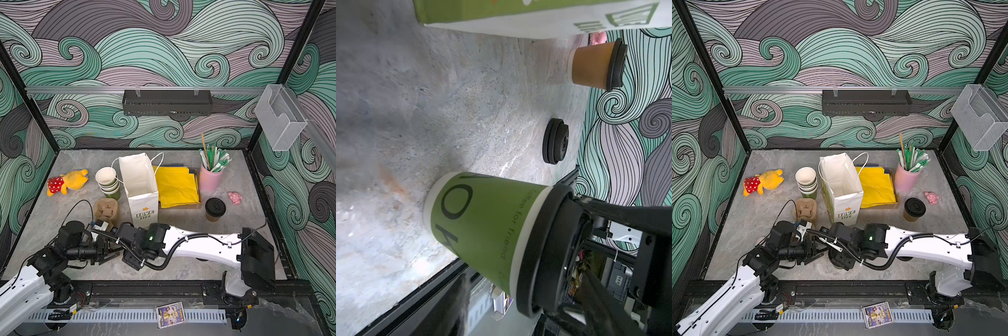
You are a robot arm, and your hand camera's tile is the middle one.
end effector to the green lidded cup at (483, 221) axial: 3.8 centimetres
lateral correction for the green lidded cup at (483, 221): Left
